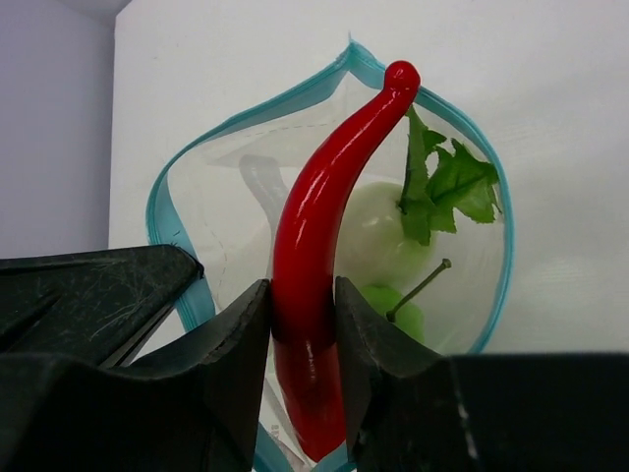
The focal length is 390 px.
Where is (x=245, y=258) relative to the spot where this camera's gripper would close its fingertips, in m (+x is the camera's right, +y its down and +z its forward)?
(-0.067, 0.000, 0.248)

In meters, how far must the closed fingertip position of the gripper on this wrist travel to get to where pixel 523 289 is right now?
0.156

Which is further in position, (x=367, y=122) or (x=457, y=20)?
(x=457, y=20)

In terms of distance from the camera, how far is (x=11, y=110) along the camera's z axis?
1.816ft

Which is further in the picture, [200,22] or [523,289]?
[200,22]

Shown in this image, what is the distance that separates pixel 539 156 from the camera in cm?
23.4

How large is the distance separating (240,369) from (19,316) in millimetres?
62

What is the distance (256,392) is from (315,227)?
0.053m

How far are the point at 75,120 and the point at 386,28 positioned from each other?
541 millimetres

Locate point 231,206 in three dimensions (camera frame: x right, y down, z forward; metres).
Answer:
(-0.091, -0.035, 0.418)

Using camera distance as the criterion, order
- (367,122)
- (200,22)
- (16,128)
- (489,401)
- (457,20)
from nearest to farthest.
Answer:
1. (489,401)
2. (367,122)
3. (457,20)
4. (200,22)
5. (16,128)

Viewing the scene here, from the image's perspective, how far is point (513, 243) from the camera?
0.236 metres

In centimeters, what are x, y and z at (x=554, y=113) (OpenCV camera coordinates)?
(14.3, -7.5, 23.1)

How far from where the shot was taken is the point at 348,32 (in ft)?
1.100

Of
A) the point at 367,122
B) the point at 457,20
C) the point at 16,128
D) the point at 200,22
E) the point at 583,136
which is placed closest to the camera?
the point at 367,122

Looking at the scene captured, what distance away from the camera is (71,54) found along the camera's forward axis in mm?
627

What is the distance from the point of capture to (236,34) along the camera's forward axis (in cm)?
43.8

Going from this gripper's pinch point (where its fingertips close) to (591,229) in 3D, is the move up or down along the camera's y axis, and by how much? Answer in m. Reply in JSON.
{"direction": "up", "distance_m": 0.024}

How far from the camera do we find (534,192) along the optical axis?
23.4 cm

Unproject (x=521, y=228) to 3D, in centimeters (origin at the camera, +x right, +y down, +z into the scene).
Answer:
(12.6, -0.6, 23.7)

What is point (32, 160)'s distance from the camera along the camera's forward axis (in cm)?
56.6

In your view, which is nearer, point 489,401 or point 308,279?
point 489,401

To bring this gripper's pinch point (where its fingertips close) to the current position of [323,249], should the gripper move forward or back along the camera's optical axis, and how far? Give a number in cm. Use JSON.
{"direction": "back", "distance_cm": 2.2}

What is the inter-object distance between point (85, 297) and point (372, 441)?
0.087 metres

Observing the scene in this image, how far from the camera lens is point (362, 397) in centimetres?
7.1

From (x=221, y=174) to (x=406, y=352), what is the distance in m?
0.391

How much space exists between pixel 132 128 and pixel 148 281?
1.814 feet
